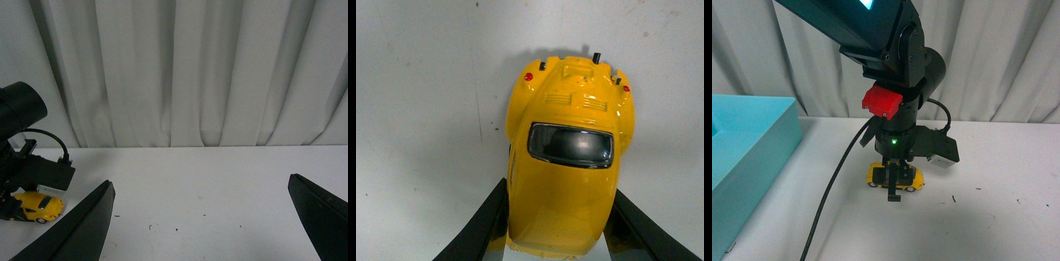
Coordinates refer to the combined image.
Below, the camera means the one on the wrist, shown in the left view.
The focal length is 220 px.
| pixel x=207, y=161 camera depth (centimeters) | 52.2 |
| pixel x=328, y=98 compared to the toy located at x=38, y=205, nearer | toy located at x=38, y=205 |
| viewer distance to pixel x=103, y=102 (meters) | 0.490 |
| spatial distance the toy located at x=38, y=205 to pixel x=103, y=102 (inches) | 9.5 |
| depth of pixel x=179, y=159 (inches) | 20.8 |
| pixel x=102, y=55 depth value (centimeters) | 40.8 |
